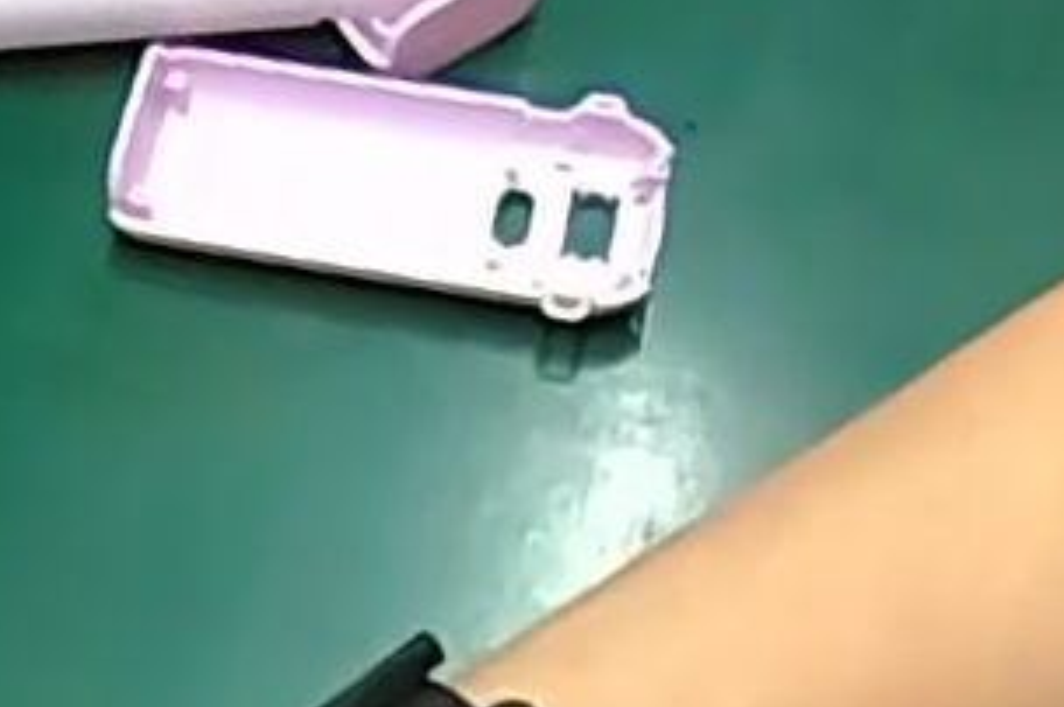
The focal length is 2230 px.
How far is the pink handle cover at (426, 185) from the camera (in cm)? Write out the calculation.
Edge pixels: (111, 153), (667, 218)
Real size ≈ 11.3 cm
Apparent size = √((667 − 111)² + (218 − 153)²) = 560 px
Distance from the camera = focal length × real size ÷ apparent size = 2230 × 11.3 ÷ 560 = 45.0 cm
